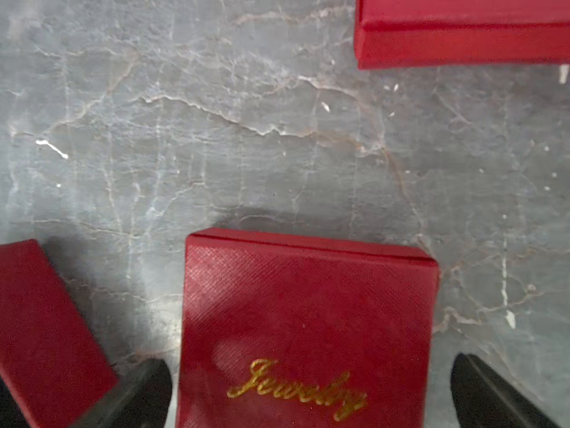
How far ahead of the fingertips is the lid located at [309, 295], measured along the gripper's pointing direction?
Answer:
1.3 centimetres
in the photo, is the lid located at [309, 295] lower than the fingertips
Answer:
no
